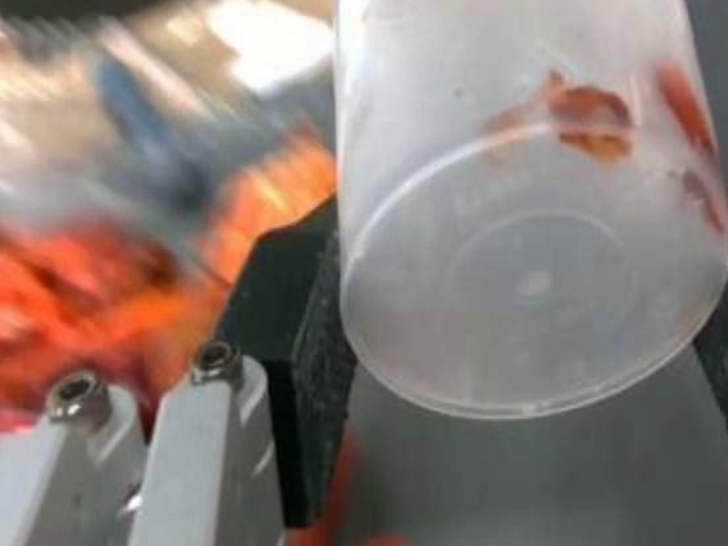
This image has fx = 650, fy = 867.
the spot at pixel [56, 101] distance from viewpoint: 12 inches
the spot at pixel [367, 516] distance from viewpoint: 7 inches
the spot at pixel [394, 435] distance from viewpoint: 7 inches
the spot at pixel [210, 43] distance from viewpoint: 15 inches
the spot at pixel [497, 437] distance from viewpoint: 6 inches
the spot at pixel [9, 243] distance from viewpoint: 11 inches
